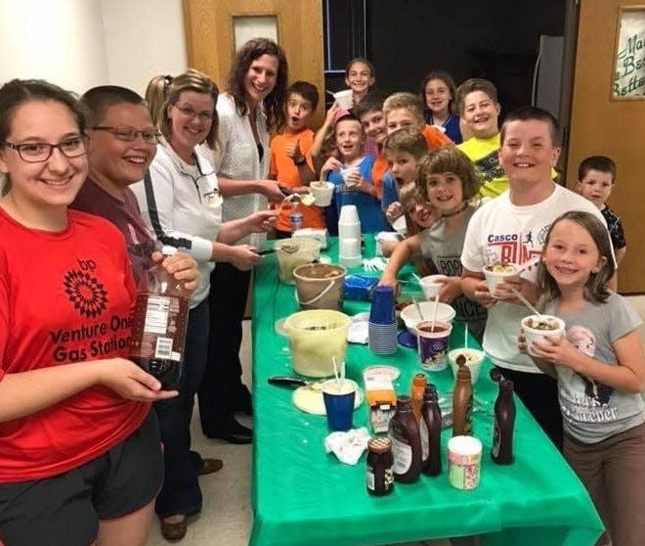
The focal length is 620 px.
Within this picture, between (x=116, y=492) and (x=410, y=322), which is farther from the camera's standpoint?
(x=410, y=322)

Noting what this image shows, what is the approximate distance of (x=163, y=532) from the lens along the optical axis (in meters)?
2.37

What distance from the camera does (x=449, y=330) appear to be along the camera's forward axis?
5.90 ft

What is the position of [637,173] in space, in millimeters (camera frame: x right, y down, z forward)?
(2252, -709, 4414)

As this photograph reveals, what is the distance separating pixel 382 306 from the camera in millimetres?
1914

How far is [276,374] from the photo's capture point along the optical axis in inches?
73.5

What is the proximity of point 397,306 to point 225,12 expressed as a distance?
278 cm

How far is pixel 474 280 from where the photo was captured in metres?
2.12

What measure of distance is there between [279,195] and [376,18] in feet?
16.1

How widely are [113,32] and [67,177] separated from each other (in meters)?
3.23

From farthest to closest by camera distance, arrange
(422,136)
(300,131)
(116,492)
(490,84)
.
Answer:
1. (300,131)
2. (490,84)
3. (422,136)
4. (116,492)

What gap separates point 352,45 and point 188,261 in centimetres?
610

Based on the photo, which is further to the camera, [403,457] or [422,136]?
[422,136]

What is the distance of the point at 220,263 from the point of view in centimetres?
280

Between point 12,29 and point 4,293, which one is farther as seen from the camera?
point 12,29

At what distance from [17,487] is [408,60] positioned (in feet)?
22.7

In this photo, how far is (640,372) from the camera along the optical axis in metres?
1.69

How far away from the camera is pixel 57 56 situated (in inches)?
121

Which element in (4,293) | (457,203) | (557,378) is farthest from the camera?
(457,203)

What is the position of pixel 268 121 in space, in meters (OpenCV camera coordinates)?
(-0.27, -0.76, 3.11)

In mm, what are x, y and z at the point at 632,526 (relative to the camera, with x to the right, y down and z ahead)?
(868, 710, 1729)

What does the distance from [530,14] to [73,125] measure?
694cm

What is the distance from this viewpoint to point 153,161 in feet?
6.80
